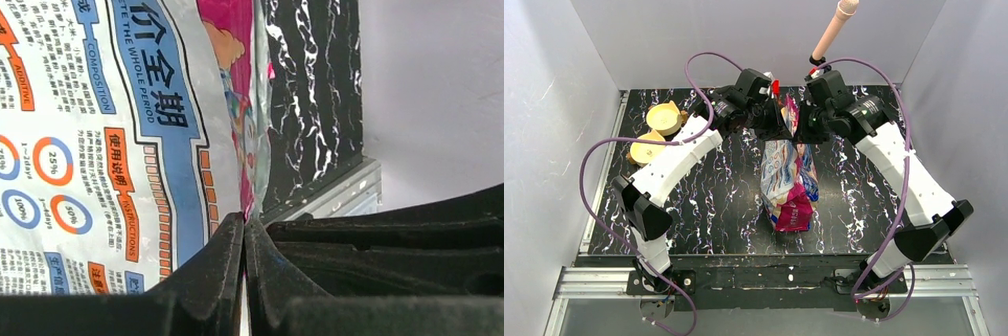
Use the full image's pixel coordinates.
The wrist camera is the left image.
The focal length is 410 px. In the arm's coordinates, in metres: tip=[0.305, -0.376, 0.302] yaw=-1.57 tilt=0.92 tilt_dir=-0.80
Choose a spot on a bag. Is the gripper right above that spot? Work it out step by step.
Bag: pixel (79, 77)
Where the gripper would land: (163, 189)
Offset right in the image ≈ -0.024 m
Offset up in the image ≈ 0.050 m
Image right, in the arm's axes = (cos(yaw), sin(yaw)) = (cos(-1.57), sin(-1.57)) = (0.001, -1.000)
Image up, in the arm's axes = (-sin(yaw), cos(yaw)) = (1.000, 0.001)
Move = offset right × image right + offset up × image up = -0.024 × (0.001, -1.000) + 0.050 × (1.000, 0.001) = (0.050, 0.024) m
Goal = tip + move = (0.305, -0.376) + (0.050, 0.024) = (0.355, -0.352) m
Length of the move = √(0.050² + 0.024²) = 0.055 m
Lined up (within 0.02 m)? 0.055 ≥ 0.02, so no
